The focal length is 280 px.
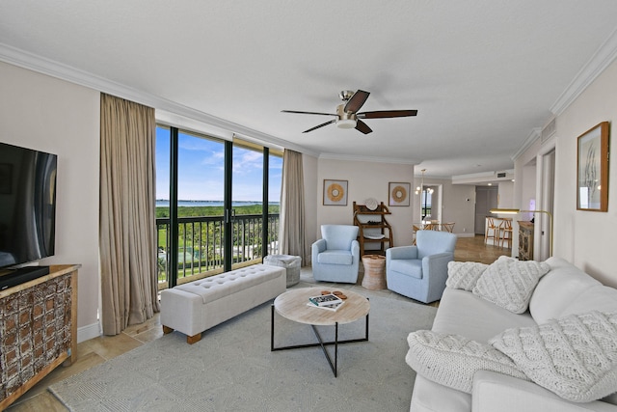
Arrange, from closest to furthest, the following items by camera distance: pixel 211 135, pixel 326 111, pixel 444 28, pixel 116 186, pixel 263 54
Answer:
pixel 444 28 → pixel 263 54 → pixel 116 186 → pixel 326 111 → pixel 211 135

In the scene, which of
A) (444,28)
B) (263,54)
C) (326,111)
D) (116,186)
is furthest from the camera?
(326,111)

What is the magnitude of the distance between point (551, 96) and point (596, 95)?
0.67 metres

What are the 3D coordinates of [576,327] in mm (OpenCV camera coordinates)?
(1067, 484, 1118)

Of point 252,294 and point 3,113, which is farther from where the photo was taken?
point 252,294

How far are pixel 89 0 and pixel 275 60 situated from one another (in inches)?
44.2

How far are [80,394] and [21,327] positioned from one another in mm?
569

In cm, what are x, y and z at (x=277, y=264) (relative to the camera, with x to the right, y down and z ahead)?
(-46, 87, 414)

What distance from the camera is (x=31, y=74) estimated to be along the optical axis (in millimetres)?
2201

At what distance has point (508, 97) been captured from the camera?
9.32 ft

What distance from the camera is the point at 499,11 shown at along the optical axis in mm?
1537

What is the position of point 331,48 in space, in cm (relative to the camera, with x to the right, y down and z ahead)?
(16, -110, 196)

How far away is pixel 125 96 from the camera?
9.01ft

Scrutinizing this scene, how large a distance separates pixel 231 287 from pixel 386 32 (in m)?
2.53

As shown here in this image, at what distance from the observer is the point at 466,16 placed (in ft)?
5.22

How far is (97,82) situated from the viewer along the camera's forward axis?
252 centimetres

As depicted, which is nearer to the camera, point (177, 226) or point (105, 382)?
point (105, 382)

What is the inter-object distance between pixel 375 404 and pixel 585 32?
266 centimetres

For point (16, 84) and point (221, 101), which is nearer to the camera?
point (16, 84)

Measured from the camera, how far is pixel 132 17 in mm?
1675

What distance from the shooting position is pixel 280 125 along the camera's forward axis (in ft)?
13.1

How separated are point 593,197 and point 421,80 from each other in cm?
162

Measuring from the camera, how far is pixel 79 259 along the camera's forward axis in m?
2.49
